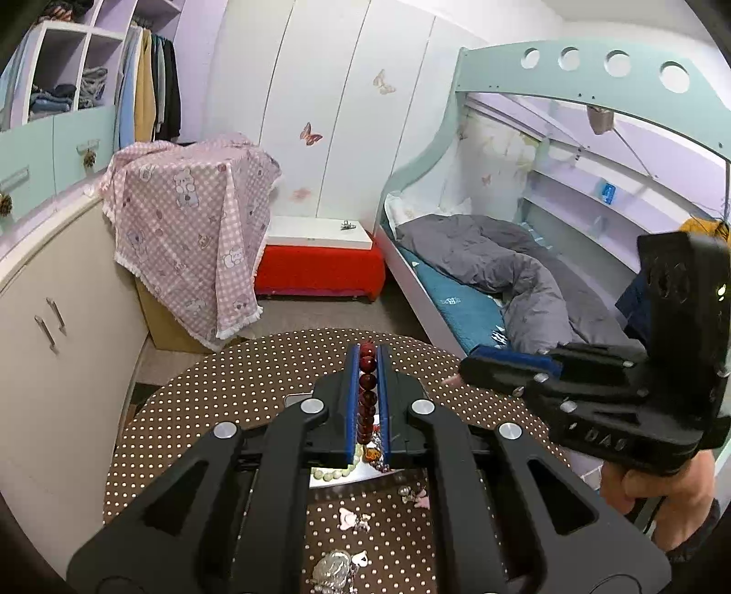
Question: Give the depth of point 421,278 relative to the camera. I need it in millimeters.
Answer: 1246mm.

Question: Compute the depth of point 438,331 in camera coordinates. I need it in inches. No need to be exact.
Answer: 42in.

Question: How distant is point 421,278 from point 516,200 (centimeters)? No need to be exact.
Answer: 133cm.

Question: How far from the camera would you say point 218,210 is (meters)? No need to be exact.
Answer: 0.78m.

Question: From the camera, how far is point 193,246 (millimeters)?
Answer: 806mm.

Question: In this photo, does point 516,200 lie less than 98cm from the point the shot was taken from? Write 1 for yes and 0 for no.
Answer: 0

